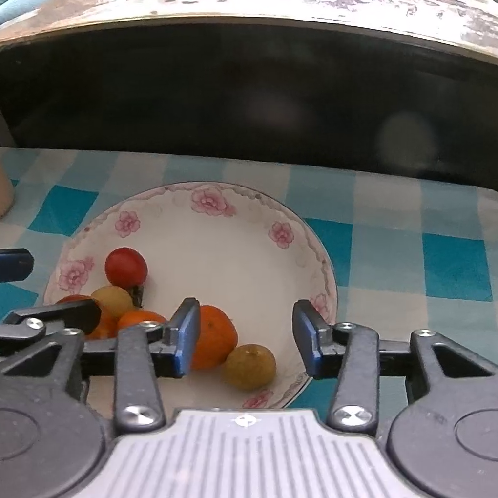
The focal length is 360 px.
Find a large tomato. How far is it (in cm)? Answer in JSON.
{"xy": [125, 264], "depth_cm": 22.3}
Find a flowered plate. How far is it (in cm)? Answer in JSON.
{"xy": [228, 246], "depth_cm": 25.1}
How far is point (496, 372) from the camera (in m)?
0.06
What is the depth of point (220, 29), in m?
0.22
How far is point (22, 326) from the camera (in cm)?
11.2
